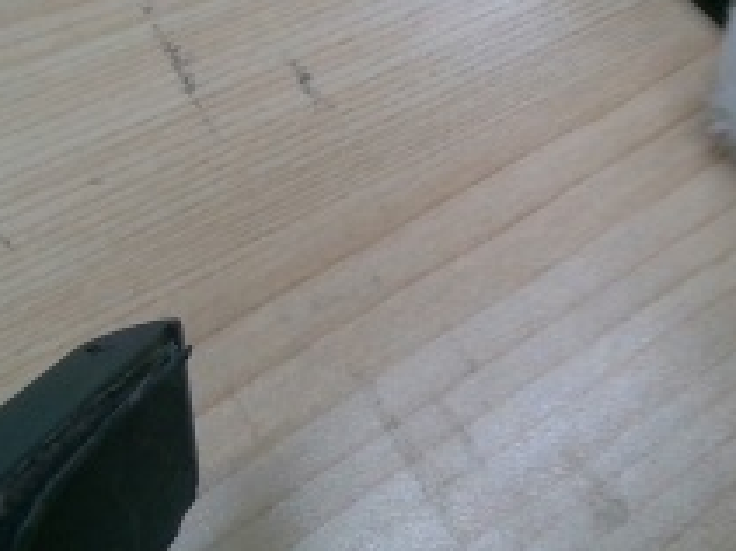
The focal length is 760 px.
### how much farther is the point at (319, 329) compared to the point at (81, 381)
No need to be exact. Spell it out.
Five centimetres

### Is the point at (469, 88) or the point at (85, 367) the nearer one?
The point at (85, 367)

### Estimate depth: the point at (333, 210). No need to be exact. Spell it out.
Fourteen centimetres

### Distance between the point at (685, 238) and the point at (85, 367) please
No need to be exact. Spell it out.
Ten centimetres

